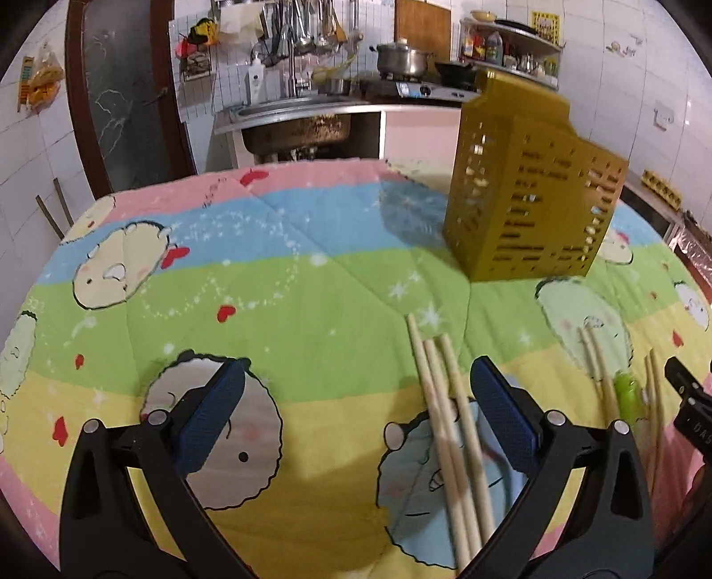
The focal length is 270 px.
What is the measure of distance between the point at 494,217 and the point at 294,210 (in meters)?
0.186

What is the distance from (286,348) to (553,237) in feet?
0.716

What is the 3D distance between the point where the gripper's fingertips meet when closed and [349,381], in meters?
0.026

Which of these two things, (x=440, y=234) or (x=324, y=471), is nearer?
(x=324, y=471)

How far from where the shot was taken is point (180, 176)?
3.919ft

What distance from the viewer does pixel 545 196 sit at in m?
0.156

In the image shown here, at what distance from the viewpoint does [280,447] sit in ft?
0.388

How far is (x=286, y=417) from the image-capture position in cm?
13.0

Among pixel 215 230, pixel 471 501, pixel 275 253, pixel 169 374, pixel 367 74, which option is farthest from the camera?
pixel 367 74

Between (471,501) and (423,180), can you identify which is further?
(423,180)

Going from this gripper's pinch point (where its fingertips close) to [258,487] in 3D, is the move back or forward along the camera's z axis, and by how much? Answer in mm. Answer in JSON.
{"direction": "back", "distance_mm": 30}

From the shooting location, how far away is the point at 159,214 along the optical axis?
0.275 meters

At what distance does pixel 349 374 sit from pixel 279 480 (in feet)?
0.235

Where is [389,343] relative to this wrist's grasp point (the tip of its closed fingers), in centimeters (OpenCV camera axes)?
(2.1, 0.2, 3.5)

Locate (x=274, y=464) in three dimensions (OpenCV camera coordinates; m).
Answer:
(-0.040, 0.090, 0.111)

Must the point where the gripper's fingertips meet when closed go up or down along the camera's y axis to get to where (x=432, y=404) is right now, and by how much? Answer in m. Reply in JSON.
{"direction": "down", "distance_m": 0.030}

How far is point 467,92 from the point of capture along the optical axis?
1053 millimetres

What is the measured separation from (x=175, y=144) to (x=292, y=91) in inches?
26.15

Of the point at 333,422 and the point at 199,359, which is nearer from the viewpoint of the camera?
the point at 333,422

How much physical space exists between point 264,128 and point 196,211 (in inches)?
29.86

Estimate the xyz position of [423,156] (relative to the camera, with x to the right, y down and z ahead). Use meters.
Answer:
(0.320, -0.604, 1.180)

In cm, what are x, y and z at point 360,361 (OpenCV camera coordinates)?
(0.3, 4.5, 15.6)

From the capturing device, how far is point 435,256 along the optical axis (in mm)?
222

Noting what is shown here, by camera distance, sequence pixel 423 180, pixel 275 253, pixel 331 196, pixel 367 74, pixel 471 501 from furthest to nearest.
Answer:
pixel 367 74
pixel 423 180
pixel 331 196
pixel 275 253
pixel 471 501

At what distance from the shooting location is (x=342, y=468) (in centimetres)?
11.2

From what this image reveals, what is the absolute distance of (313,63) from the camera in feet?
3.467

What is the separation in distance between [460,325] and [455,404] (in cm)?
5.6
